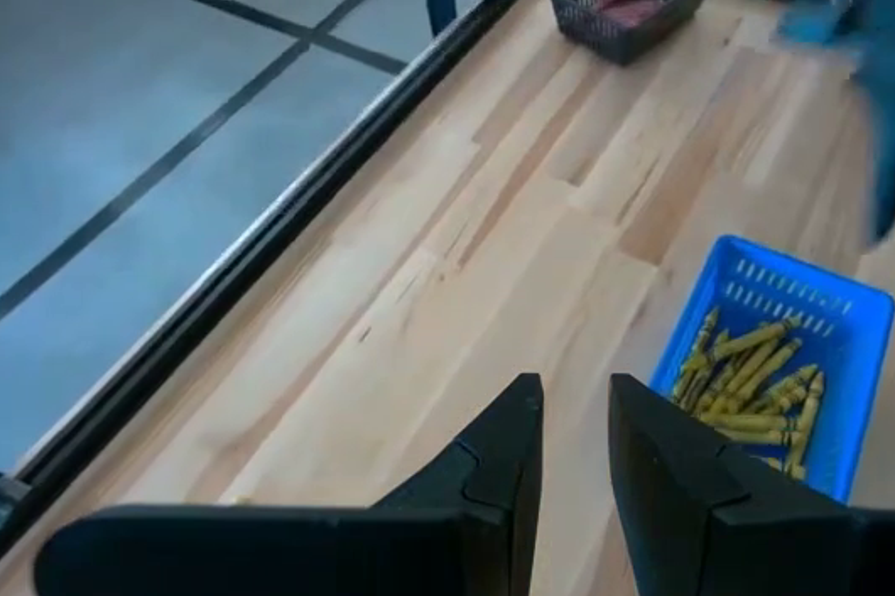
1. How far is the black frame rail displaced sideways from the gripper fingers?
From here, 31.1cm left.
2. Which way should I jog the tool to line it up with the blue basket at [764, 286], left or right?
Right, that's it.
3. How far in the gripper's pointing direction does the blue basket lie beyond the fingertips?
26.1cm more.
4. To get the black frame rail straight ahead of the gripper, up or down in its camera view?
The answer is down.
